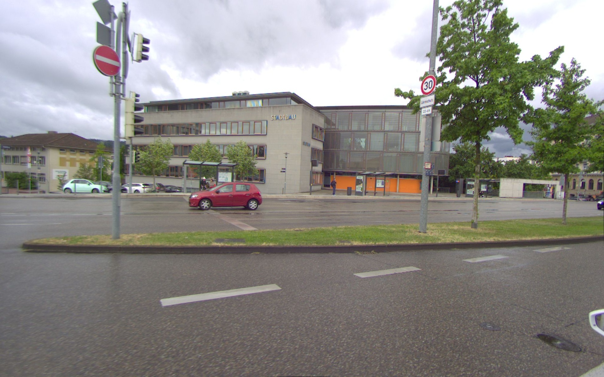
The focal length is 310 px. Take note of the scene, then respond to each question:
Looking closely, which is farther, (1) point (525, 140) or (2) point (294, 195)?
(2) point (294, 195)

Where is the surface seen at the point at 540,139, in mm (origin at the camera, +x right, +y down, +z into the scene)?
(10947, -2279, 14340)

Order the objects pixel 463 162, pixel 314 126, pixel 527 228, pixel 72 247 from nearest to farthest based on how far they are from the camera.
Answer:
pixel 72 247
pixel 527 228
pixel 314 126
pixel 463 162

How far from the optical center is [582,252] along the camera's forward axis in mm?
7739

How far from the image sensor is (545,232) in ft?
33.2

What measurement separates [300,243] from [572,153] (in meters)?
12.8

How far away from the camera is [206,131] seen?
1858 inches

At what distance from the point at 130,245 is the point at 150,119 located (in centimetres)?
5102

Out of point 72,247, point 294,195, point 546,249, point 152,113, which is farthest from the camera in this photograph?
point 152,113

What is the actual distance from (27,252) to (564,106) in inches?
756

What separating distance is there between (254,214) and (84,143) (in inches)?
2830

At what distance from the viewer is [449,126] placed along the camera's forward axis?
1220cm

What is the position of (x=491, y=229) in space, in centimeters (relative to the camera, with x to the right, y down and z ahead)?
(622, 125, 1029)

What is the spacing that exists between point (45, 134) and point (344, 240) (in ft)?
279

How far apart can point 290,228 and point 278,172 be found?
33097mm

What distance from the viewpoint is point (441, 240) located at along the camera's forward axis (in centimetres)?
822

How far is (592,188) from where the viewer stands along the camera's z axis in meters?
78.7

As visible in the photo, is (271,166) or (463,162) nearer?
(271,166)

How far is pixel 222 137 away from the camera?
45395 millimetres

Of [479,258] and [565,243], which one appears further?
[565,243]

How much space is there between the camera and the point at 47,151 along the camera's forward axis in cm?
6241

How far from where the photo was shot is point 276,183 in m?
42.3

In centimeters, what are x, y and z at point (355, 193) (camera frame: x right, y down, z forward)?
(565, 31, 3425)
